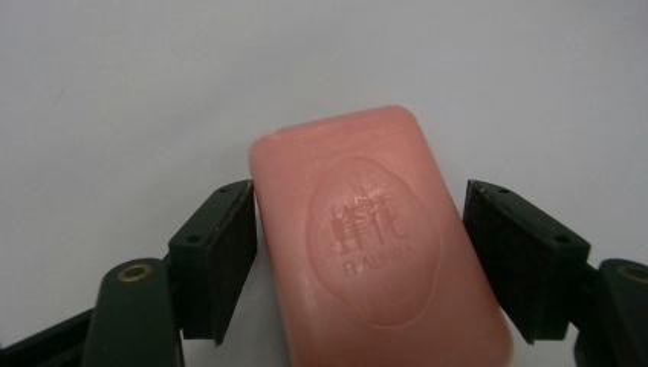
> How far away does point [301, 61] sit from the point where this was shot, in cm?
14.0 cm
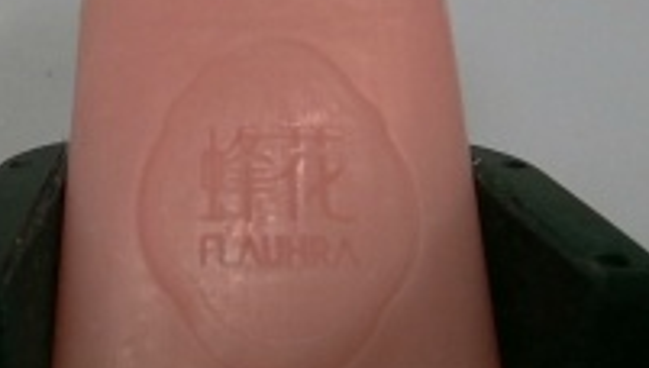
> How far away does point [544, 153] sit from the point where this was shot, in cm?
14.6 cm
